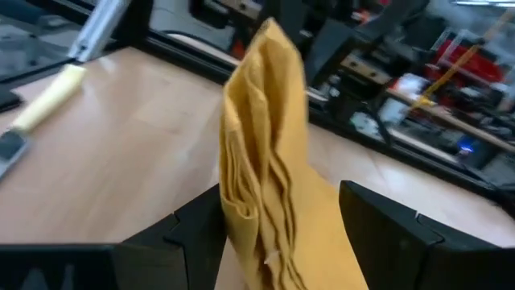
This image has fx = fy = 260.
How far to the left or right of where the gripper is pointing is the knife @ (14, 140)? Measure in m. Round it. Reply in plain English. -> 0.17 m to the left or so.
Robot, how far forward along the approach axis is the knife @ (14, 140) from your fingertips? Measure in m. Round it. Reply in plain English. -> Roughly 0.07 m ahead of the tips.
